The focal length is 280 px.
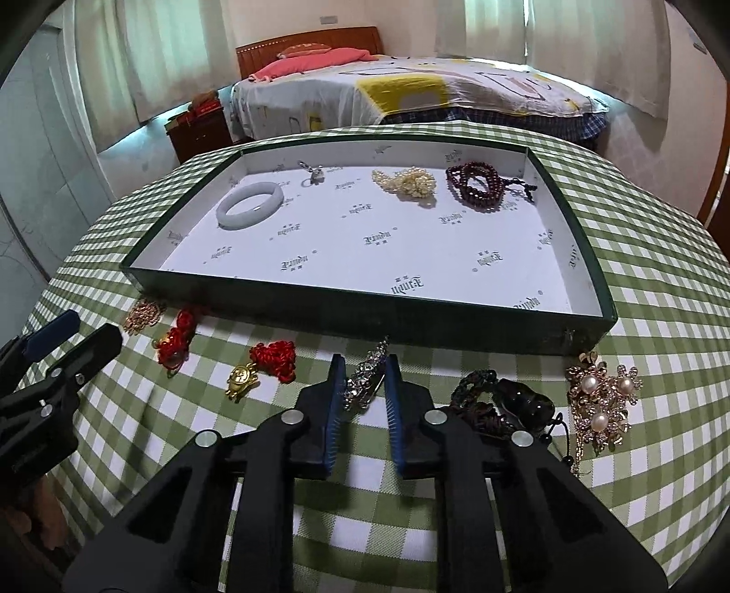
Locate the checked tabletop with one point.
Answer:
(662,256)

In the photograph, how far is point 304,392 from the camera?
0.093 m

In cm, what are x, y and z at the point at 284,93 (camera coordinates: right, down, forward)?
(-27.6, -68.5, 75.0)

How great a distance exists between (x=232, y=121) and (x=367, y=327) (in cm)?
252.0

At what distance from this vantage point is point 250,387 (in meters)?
0.132

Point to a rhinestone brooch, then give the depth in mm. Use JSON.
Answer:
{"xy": [365, 381], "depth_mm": 121}

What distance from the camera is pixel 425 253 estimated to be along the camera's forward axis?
0.180 m

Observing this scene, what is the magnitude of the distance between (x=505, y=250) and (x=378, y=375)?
12.3 cm

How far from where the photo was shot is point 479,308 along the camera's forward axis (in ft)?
0.346

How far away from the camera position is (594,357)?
0.108m

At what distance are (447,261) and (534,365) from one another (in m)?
0.084

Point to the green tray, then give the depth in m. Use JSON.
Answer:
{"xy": [365, 315], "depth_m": 0.127}

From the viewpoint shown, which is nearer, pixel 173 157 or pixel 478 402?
pixel 478 402

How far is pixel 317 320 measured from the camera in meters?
0.142

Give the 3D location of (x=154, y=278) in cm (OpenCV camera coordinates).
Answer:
(-14.6, -1.1, 15.5)

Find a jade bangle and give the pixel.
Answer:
(250, 204)

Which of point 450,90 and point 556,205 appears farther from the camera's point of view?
point 450,90

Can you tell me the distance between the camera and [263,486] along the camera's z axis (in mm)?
51

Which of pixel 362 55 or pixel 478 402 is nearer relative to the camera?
pixel 478 402

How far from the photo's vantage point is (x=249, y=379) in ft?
0.426

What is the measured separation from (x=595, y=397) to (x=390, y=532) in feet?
0.361
